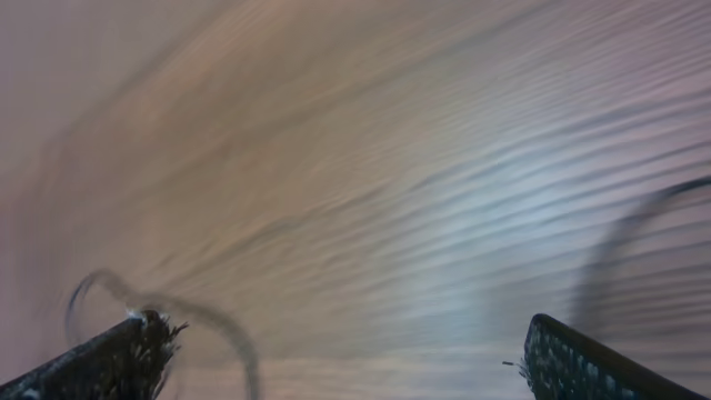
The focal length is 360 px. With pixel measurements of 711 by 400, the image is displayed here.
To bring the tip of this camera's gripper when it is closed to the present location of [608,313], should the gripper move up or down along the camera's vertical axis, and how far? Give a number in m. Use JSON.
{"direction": "down", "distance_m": 0.028}

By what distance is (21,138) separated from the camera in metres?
0.60

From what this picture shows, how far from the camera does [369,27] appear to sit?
11.47 inches

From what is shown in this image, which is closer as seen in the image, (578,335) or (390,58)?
(578,335)

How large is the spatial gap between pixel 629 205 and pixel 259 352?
0.30 meters

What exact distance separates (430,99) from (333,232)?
12.6cm

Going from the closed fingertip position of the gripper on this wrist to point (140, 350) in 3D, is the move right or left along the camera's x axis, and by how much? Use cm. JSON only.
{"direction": "left", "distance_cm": 4.8}

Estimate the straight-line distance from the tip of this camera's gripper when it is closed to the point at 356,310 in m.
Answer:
0.19

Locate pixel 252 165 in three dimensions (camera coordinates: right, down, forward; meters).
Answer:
(-0.096, -0.032, 0.346)

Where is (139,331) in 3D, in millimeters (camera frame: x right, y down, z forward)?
(-48, 30, 80)

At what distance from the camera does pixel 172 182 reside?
1.344 feet

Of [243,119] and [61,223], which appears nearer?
[243,119]

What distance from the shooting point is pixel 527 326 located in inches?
8.46

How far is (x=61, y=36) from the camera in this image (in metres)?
0.41

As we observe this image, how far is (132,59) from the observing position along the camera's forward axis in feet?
1.51

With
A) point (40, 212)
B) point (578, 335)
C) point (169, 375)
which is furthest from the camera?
point (40, 212)

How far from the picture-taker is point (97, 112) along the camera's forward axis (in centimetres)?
52.2

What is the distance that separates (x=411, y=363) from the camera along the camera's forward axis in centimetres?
24.9

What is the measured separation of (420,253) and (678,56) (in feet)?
0.59

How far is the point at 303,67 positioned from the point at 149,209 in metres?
0.26

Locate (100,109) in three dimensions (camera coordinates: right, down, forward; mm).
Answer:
(-366, -129, 519)

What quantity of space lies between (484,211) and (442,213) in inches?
1.10

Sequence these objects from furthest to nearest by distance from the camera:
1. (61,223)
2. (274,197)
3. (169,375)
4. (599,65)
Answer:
(61,223) > (169,375) > (274,197) > (599,65)

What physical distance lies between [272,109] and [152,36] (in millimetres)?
217

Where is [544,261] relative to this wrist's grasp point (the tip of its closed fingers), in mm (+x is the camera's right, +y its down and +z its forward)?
(115, 3, 118)

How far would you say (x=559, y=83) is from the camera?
0.22 m

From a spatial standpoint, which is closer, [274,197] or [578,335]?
[578,335]
